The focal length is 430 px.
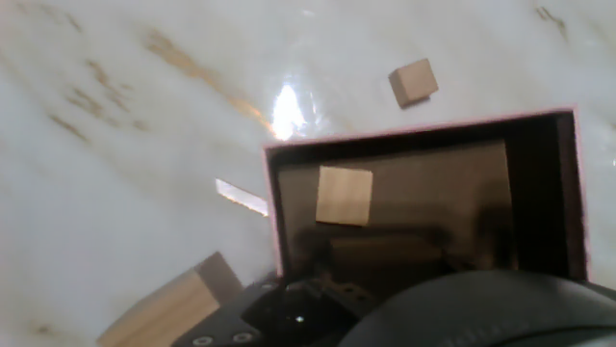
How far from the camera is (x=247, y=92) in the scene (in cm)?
26.8

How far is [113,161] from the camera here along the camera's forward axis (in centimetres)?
26.5

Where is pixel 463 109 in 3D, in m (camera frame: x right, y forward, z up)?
(0.093, 0.273, 0.041)

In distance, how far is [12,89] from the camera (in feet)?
0.858

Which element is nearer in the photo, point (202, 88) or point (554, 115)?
point (554, 115)

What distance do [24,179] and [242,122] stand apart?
13.5 centimetres

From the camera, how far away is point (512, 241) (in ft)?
0.891

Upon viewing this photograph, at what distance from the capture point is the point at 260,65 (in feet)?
0.878

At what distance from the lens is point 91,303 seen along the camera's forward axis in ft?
0.879

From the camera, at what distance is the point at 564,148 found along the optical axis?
0.208m

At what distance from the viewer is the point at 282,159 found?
261mm

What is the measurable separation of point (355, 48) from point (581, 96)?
146 millimetres

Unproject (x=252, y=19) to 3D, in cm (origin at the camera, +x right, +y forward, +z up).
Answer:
(-3.8, 26.7, 9.5)

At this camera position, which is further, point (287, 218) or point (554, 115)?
point (287, 218)

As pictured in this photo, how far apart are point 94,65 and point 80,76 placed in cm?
1.1

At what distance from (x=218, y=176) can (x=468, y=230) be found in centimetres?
15.8

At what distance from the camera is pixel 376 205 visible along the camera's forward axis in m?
0.267

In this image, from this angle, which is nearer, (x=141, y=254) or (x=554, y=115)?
(x=554, y=115)

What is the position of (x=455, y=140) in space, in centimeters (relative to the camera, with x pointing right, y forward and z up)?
(8.5, 26.3, 2.1)

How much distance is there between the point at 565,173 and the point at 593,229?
97mm
